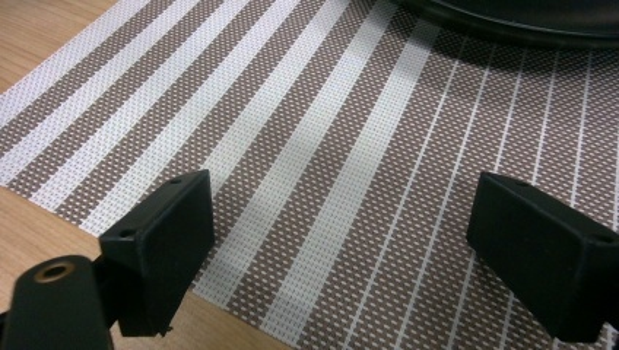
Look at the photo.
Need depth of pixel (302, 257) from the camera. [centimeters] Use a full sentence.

The distance between the lens and pixel (302, 257) is 9.8cm.

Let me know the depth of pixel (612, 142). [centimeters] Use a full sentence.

Pixel (612, 142) is at a depth of 11.6cm.

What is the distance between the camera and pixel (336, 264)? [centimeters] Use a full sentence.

From where the picture was taken, pixel (336, 264) is about 9.7cm away.

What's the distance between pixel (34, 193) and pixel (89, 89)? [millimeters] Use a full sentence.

The segment joining pixel (34, 193) and pixel (89, 89) has a length of 48mm.

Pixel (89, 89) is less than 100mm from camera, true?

no

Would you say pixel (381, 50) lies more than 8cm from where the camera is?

yes

